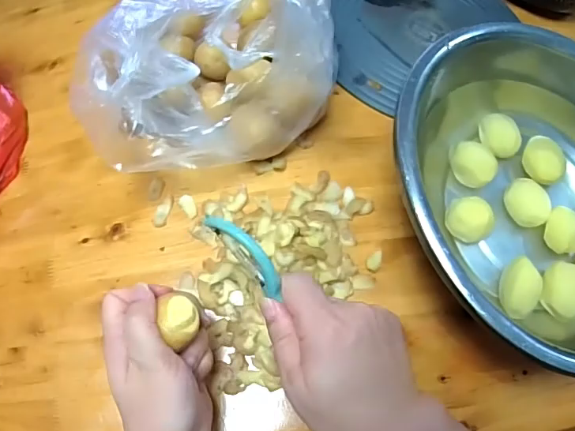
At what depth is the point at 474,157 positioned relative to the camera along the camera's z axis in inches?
16.11

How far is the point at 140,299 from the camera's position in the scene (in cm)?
31.3

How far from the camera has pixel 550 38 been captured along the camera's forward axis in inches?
15.02

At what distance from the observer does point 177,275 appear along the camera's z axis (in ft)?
1.379

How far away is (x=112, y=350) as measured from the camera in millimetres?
305

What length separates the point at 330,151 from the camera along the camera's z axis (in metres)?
0.461

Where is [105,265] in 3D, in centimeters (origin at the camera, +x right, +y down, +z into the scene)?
(-16.6, 4.3, 42.3)

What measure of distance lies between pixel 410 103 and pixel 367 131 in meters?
0.117

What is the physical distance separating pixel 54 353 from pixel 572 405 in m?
0.484

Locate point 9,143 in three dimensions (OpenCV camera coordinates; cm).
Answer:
(-28.5, -8.8, 45.2)

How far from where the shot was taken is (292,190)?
1.455 ft

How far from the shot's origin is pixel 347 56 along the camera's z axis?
1.631ft

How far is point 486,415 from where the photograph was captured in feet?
1.211

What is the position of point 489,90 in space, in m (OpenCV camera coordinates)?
(0.210, -0.137, 0.466)
